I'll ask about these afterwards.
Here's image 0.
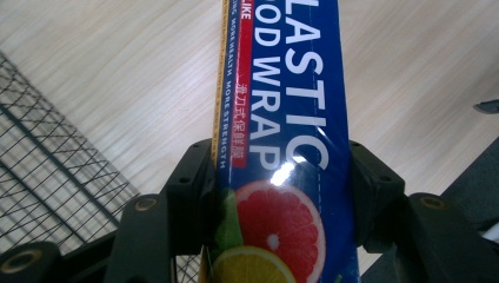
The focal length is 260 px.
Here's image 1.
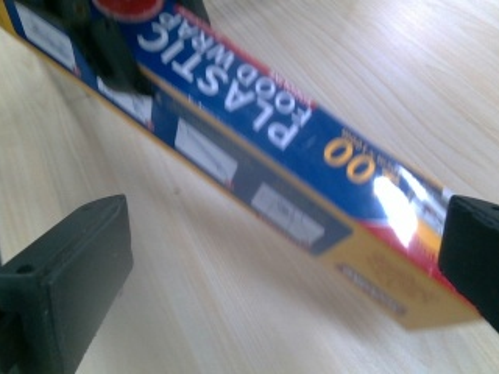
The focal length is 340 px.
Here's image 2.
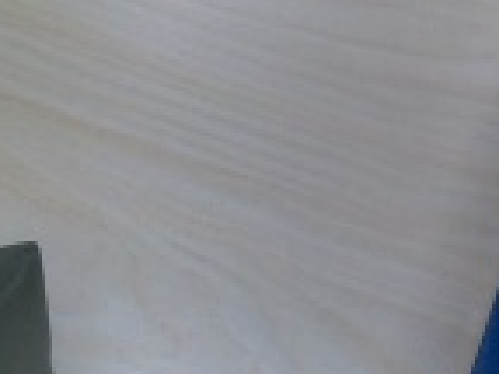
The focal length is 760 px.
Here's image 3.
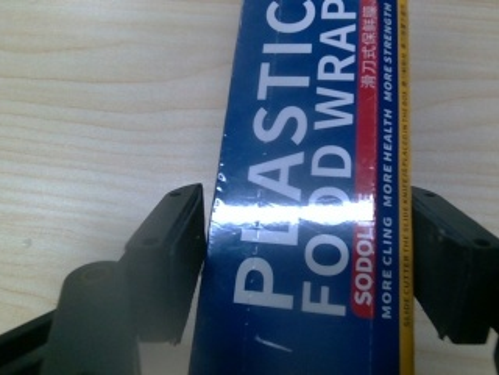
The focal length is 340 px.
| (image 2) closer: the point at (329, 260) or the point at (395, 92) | the point at (329, 260) |
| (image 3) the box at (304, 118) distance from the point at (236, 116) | 1.8 centimeters |
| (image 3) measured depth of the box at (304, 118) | 8.8 centimeters |
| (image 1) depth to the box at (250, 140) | 14.5 centimeters |
